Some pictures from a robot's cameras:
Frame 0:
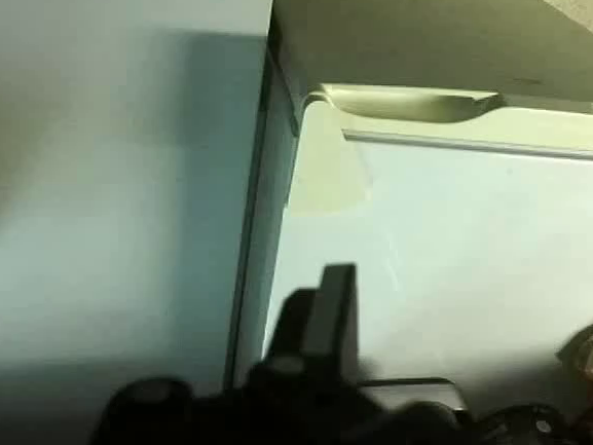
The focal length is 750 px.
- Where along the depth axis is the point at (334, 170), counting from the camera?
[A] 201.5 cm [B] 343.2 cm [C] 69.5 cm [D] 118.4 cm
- C
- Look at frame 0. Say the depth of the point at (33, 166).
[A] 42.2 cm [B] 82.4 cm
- B
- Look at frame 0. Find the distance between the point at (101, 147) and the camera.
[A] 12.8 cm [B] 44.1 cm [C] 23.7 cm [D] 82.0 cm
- D
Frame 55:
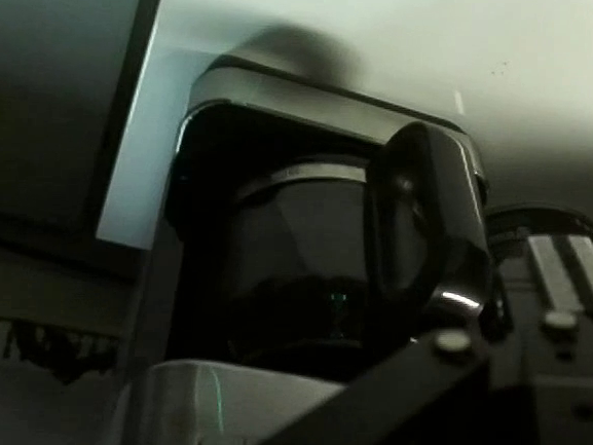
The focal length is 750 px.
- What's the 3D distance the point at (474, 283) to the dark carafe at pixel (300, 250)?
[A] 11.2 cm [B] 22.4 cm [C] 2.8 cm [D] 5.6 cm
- A
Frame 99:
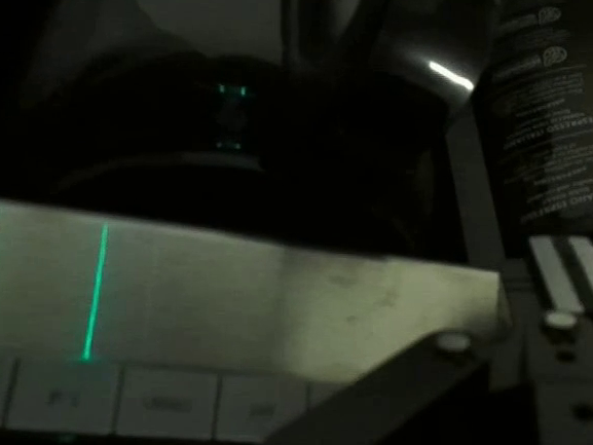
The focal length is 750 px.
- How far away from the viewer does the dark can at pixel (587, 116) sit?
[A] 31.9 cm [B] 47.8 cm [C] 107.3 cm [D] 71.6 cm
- A
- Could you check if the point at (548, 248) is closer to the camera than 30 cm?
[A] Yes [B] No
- A
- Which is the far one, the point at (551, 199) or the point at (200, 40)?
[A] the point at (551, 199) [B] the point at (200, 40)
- A
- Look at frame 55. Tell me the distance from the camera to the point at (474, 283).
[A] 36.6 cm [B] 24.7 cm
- A
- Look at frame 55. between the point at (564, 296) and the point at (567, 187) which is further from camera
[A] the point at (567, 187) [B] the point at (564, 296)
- A
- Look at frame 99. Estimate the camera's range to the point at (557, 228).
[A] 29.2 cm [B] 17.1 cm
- A
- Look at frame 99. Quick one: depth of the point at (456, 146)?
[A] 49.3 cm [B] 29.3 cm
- B
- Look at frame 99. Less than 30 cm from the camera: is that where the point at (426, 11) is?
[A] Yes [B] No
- A
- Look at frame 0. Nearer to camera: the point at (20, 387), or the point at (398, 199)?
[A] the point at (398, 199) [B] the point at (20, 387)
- A
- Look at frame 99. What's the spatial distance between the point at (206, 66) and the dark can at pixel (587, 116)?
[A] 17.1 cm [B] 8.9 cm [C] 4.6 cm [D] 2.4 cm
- A
